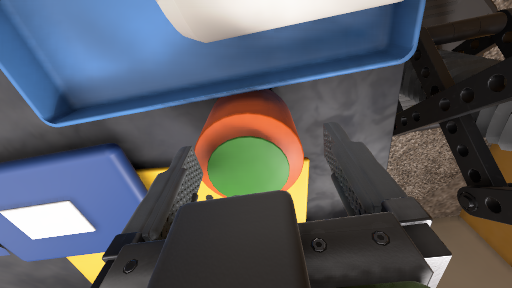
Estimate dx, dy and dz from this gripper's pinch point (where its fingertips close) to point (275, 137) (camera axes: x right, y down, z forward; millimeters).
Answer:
(13, -10, 7)

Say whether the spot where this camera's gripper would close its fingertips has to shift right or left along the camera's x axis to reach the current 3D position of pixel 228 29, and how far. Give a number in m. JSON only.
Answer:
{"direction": "left", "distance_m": 0.018}

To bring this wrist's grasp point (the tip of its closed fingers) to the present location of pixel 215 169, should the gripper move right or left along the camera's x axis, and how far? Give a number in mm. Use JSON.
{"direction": "left", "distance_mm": 35}

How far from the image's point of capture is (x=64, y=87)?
0.220 metres

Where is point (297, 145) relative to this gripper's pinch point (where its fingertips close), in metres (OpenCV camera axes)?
(0.032, -0.004, 0.014)

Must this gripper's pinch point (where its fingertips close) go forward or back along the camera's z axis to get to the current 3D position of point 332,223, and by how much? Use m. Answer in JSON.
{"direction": "back", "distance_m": 0.090}

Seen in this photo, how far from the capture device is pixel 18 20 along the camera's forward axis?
18.8 centimetres

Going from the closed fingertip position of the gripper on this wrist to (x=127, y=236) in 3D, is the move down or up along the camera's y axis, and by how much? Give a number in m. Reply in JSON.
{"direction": "down", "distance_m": 0.035}

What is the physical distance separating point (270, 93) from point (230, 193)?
105mm

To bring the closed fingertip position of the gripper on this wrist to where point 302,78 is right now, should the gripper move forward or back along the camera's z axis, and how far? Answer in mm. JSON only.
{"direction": "forward", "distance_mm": 21}

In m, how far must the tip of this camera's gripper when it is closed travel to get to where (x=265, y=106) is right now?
0.040

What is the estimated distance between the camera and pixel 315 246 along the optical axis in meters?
0.063

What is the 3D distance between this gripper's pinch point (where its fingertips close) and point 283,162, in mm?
24

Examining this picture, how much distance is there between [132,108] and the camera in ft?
0.640

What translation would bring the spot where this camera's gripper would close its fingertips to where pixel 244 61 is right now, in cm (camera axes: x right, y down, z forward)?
(-1.4, -8.6, 4.9)

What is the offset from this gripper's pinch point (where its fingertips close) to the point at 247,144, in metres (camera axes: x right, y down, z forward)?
(-0.009, -0.004, 0.000)

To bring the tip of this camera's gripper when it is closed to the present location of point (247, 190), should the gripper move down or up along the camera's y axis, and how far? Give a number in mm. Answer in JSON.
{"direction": "down", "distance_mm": 35}

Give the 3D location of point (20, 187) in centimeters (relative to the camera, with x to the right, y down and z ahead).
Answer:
(-28.5, 5.3, 25.5)

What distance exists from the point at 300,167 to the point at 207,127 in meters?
0.086

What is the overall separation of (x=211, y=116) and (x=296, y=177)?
9.3cm
